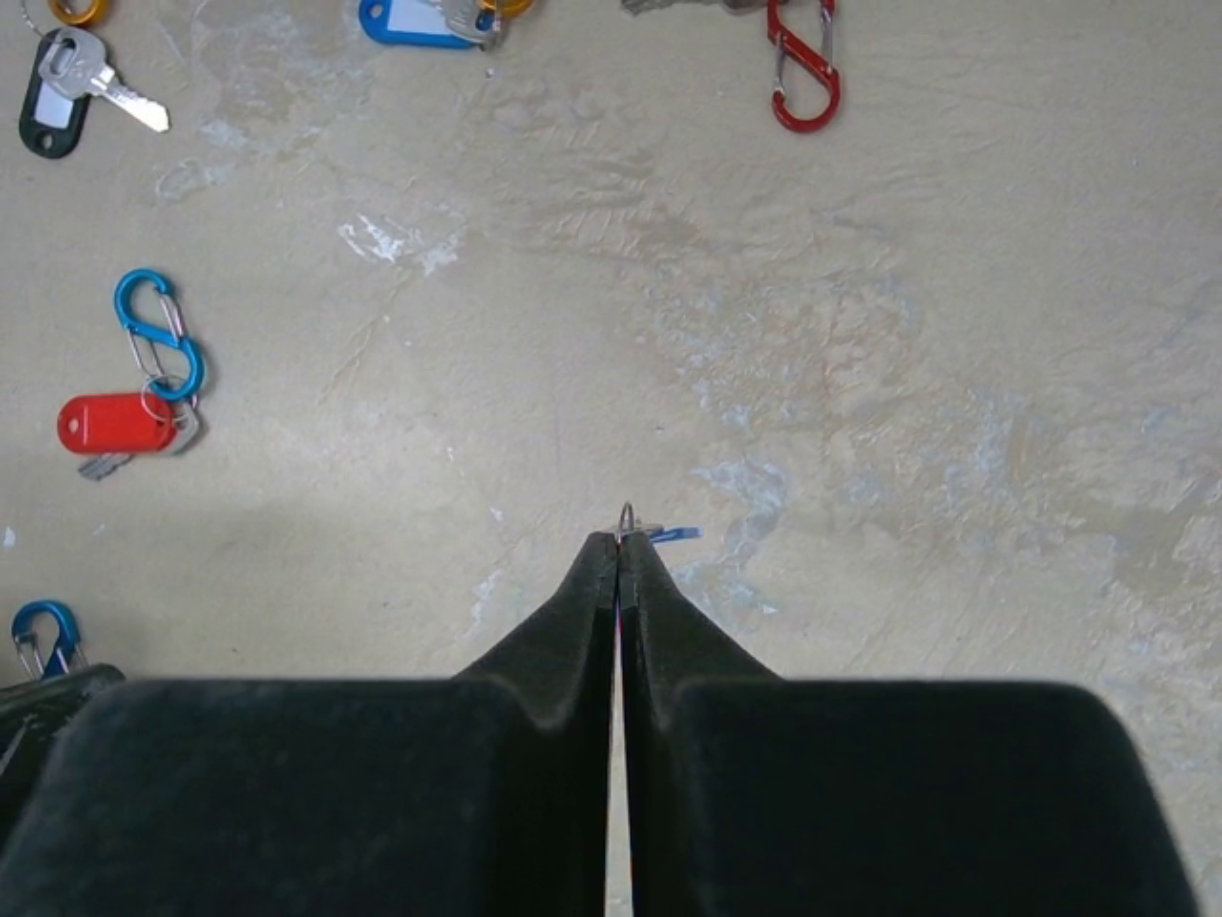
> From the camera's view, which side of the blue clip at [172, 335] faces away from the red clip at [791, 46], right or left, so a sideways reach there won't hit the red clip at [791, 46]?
left
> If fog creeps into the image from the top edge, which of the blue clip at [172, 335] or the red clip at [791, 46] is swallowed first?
the red clip
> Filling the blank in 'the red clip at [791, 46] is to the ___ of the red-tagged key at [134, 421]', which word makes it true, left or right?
right
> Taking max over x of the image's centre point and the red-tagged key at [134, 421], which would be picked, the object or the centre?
the centre
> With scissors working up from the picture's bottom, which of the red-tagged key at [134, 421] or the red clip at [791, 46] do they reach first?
the red-tagged key
